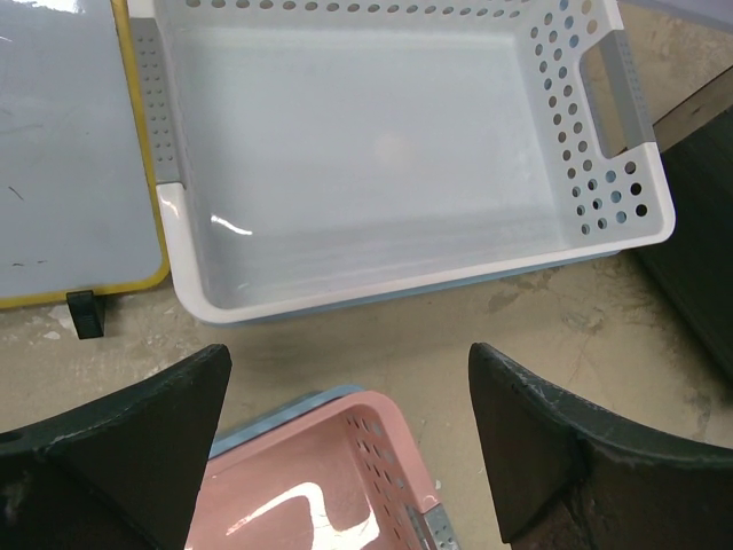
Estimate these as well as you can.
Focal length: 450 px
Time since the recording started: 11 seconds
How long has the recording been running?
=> The recording has been running for 11 seconds.
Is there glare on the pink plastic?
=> Yes, bright glare
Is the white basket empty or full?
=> Empty
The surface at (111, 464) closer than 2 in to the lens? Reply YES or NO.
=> NO
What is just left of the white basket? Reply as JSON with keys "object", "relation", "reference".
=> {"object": "yellow-edged board", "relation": "left of", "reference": "white basket"}
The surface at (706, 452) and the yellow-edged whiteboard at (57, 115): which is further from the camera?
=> yellow-edged whiteboard at (57, 115)
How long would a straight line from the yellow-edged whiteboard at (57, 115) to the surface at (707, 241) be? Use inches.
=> 19.0
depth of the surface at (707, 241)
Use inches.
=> 13.8
